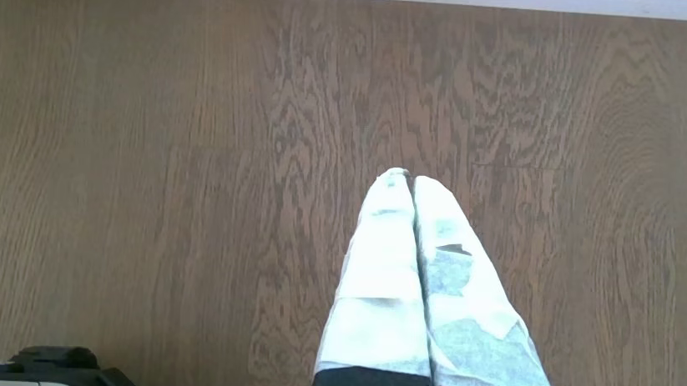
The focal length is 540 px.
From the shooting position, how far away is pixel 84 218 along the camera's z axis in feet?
2.306

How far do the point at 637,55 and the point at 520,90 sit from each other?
0.567 ft

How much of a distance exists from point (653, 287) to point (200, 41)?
68.5 centimetres

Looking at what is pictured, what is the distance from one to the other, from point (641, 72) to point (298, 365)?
0.604 m

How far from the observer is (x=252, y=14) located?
0.757 m

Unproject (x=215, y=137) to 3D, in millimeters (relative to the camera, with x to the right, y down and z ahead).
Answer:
(-169, -73, 722)

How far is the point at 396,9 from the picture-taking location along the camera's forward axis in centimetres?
75.3

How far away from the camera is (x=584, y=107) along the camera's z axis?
0.721 m

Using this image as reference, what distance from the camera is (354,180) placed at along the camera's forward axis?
0.708 meters

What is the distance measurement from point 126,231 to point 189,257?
0.089 metres

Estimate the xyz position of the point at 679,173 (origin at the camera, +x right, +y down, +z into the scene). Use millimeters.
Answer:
(449, -26, 704)

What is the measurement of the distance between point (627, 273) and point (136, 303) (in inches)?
24.84

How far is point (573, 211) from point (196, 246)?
19.40 inches

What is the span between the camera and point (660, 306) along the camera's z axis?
67.3cm

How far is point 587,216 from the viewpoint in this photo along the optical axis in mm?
694

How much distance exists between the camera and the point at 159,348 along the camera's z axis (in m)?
0.668

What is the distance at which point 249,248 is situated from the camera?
27.25 inches

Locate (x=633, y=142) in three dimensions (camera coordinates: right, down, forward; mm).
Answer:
(390, -68, 712)
